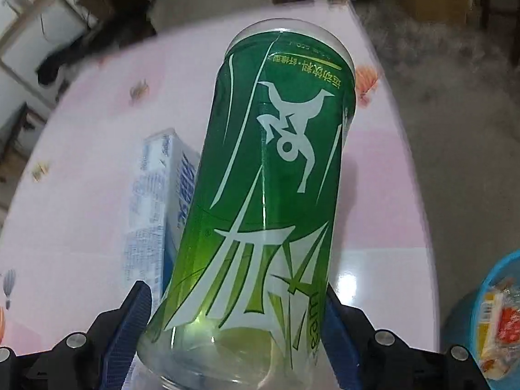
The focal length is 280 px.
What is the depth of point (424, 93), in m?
0.68
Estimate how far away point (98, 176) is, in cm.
31.2
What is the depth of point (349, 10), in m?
0.27
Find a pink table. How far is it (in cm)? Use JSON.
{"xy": [84, 131], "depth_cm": 38.8}
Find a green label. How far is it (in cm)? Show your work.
Location: (268, 185)
Edges: (197, 179), (334, 211)
Span in the image = √((334 - 197)² + (211 - 179)²) = 141 px
Actual span ≈ 5.1 cm
Depth = focal length × actual span / span in the image = 280 × 5.1 / 141 = 10.1 cm
